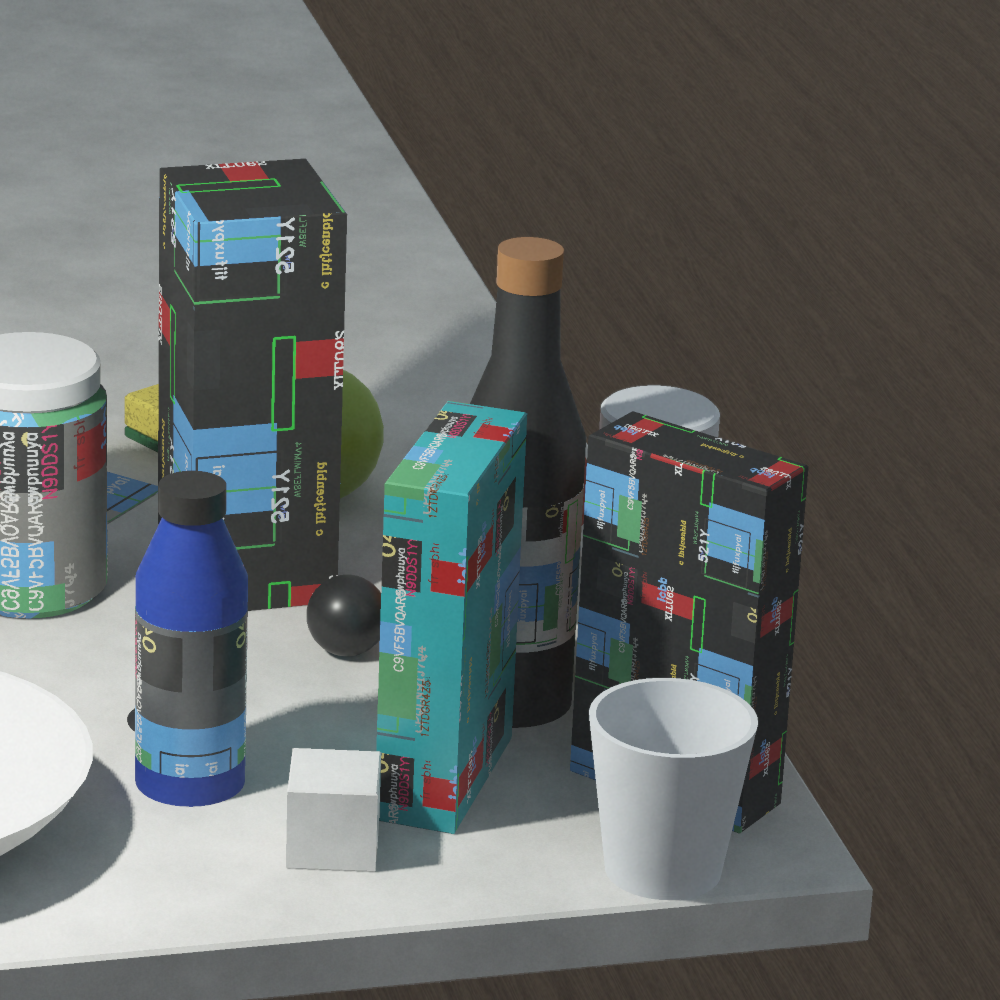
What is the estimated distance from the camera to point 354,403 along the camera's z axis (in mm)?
2010

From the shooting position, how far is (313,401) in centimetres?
188.3

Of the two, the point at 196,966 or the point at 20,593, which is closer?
the point at 196,966

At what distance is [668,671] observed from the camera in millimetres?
1730

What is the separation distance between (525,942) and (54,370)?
395 mm

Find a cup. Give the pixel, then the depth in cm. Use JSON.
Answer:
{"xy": [669, 782], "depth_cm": 164.8}

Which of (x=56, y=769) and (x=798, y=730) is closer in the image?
(x=56, y=769)

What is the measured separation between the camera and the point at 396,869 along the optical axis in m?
1.70

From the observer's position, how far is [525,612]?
1.80 metres

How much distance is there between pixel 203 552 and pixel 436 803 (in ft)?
0.51

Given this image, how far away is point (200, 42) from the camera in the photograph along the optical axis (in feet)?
8.98

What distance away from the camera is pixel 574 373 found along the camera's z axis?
4.14 m

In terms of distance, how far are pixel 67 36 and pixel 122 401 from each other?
0.65 m

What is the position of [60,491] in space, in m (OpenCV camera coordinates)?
(-0.214, -0.004, 1.874)

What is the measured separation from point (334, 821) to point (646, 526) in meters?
0.19

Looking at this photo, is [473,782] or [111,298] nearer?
[473,782]

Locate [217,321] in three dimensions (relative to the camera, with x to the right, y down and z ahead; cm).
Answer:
(-13.6, -8.6, 185.0)

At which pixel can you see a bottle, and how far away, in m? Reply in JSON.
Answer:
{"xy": [191, 649], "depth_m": 1.707}

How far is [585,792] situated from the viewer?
1767 millimetres
